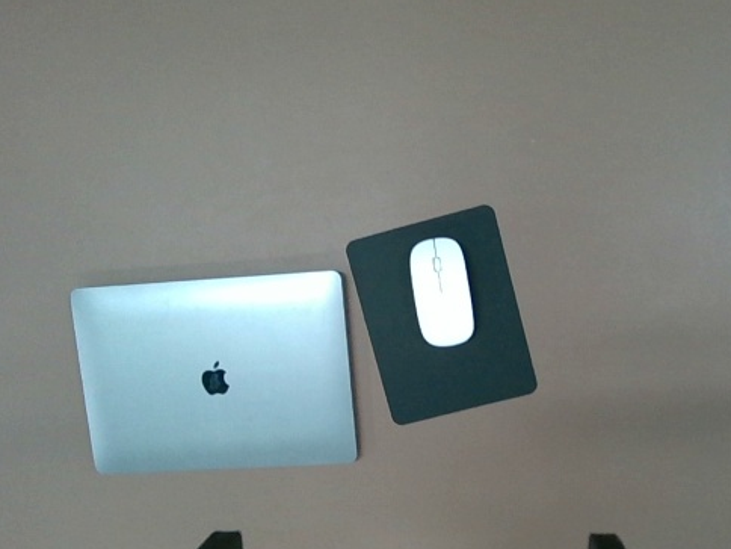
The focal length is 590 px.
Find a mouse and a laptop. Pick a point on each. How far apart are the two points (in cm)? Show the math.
Mouse: at (443, 292), depth ~ 61.1 cm
Laptop: at (212, 369), depth ~ 64.3 cm
Difference across the image ~ 26.8 cm
Depth difference = 64.3 - 61.1 = 3.2 cm
Straight-line distance = sqrt(difference across the image**2 + depth difference**2) = sqrt(26.8**2 + 3.2**2) = 27.0 cm
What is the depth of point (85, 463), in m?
0.669
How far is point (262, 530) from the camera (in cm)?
67.1
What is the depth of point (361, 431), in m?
0.653
